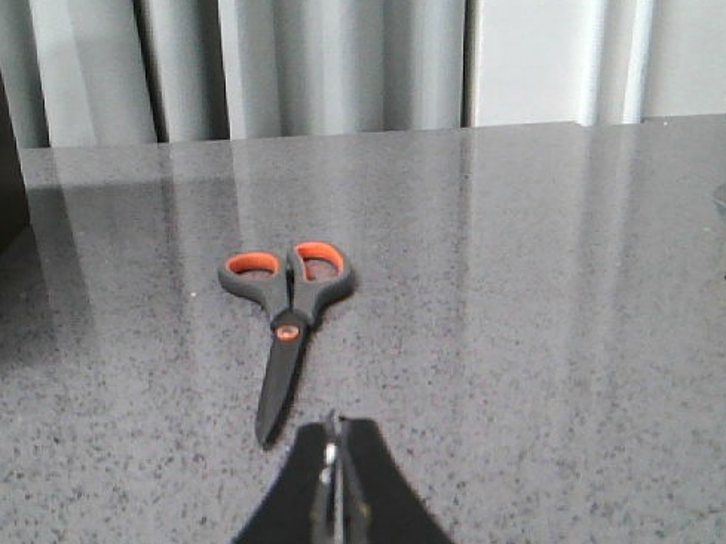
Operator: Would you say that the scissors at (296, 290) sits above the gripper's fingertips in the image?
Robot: Yes.
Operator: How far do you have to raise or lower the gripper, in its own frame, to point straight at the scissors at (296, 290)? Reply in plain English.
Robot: For the arm to point straight at the scissors at (296, 290), its up/down shift in gripper coordinates is 0.077 m down.
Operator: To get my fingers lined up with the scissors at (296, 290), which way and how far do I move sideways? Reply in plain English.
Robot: The left/right displacement of the scissors at (296, 290) relative to the tool tip is 0.019 m left.
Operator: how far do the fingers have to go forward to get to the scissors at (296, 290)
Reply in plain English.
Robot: The approach depth from the fingertips to the scissors at (296, 290) is about 0.273 m.
